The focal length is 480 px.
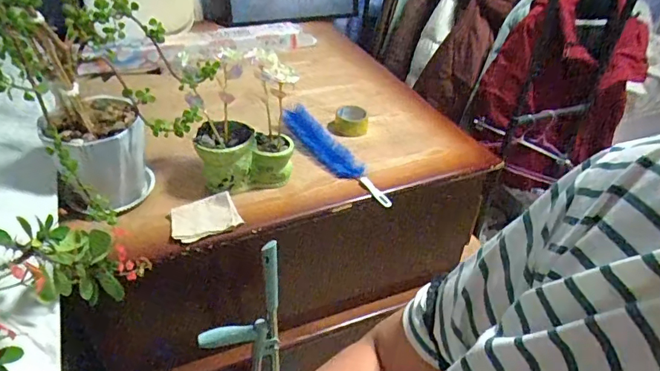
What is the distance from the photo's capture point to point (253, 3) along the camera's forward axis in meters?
1.76

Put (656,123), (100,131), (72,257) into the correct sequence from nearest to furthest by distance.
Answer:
(72,257) < (100,131) < (656,123)

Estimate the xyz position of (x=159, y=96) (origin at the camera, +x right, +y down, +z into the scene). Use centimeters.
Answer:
(-47.8, -25.0, 133.1)

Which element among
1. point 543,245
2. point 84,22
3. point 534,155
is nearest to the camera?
point 543,245

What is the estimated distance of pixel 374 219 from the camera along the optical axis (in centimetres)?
111.0

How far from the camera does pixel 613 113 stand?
4.786ft

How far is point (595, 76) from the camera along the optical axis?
1.34 meters

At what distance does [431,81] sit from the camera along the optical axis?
5.015ft

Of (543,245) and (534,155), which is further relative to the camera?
(534,155)

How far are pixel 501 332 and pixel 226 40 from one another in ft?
4.68

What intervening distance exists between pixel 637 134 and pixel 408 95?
1774 mm

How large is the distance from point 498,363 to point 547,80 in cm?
122.5

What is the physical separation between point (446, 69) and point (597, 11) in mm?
433

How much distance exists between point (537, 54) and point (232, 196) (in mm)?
859

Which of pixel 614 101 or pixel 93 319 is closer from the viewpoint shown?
pixel 93 319

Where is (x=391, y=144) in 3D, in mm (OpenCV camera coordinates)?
(151, -101, 1161)

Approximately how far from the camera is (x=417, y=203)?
1122mm

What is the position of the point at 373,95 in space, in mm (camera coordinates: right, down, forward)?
(125, -258, 1359)

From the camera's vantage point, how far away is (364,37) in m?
2.19

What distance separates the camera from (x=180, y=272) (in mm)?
976

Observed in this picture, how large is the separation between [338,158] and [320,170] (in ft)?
0.18

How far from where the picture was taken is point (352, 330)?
4.145ft

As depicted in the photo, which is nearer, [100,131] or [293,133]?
[100,131]
